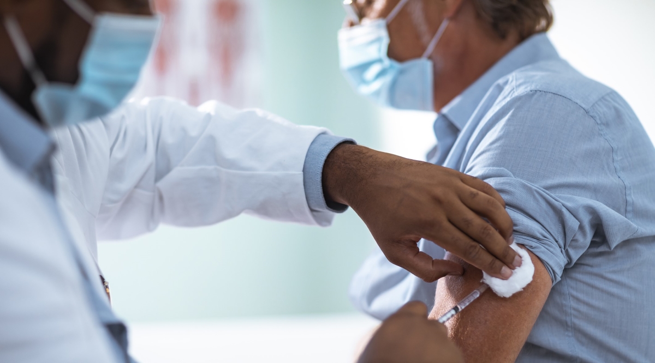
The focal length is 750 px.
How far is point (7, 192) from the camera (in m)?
0.661
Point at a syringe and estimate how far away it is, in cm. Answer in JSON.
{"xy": [463, 303], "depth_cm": 92.8}
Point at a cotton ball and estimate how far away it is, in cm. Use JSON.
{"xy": [515, 277], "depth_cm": 89.9}
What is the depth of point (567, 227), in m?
0.936
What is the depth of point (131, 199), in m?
1.165
